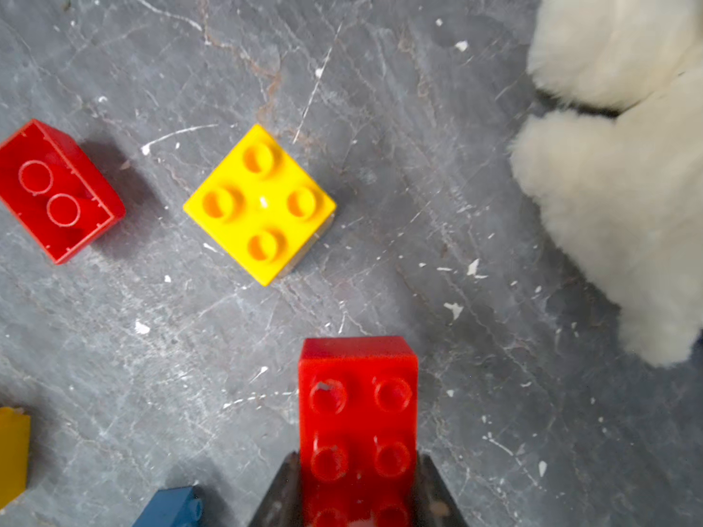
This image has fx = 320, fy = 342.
The side-to-side move that centers the gripper on the red lego brick seen at (38, 171) is 141 millimeters to the left.
The straight-line distance between the gripper tips and the plush toy is 142 millimeters.
Along the tool axis, the red lego brick seen at (38, 171) sits beyond the tool tip by 80 millimeters.
